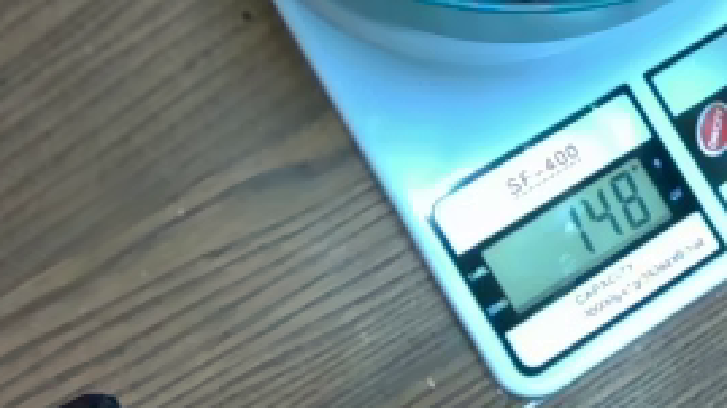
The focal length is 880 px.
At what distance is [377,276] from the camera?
0.860ft

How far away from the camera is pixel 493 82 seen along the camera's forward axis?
0.24m

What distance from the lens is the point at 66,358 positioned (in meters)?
0.27

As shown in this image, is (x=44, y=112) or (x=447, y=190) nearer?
(x=447, y=190)

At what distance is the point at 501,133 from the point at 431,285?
0.162ft

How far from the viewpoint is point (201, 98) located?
0.915ft

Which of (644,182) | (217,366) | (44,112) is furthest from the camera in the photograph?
(44,112)

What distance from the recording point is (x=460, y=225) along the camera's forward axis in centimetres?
24.3

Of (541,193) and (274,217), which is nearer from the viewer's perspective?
(541,193)

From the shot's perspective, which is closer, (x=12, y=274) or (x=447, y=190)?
(x=447, y=190)

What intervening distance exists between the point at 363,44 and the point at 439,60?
0.87 inches

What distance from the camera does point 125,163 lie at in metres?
0.28

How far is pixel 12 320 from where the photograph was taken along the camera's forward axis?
273 millimetres

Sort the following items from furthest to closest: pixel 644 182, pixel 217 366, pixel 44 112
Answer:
pixel 44 112, pixel 217 366, pixel 644 182

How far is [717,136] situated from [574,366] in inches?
3.03

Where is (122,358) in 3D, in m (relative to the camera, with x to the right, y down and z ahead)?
(-0.064, 0.042, 0.267)

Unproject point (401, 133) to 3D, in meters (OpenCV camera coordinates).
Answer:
(0.011, -0.020, 0.248)

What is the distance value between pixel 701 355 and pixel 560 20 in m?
0.12

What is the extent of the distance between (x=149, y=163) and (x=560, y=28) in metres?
0.14

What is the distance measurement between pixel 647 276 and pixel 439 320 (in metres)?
0.06

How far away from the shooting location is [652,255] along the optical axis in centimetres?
23.7

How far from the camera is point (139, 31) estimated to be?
286mm

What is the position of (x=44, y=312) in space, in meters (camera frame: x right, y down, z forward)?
(-0.086, 0.029, 0.273)
